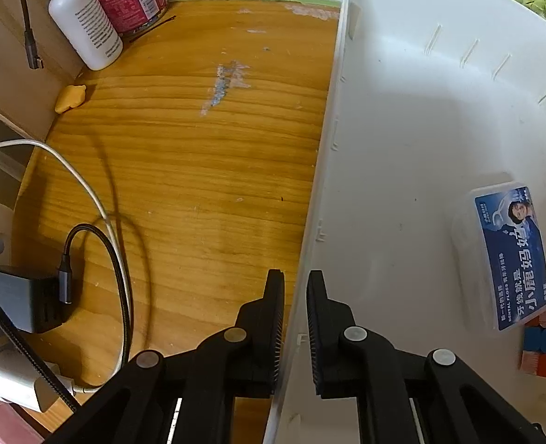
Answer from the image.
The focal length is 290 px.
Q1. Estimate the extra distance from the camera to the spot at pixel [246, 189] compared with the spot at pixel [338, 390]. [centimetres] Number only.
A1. 11.1

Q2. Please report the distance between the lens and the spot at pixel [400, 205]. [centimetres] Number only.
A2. 16.6

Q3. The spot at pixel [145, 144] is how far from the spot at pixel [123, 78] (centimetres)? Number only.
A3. 8.3

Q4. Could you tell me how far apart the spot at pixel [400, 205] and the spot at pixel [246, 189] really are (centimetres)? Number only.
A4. 9.8

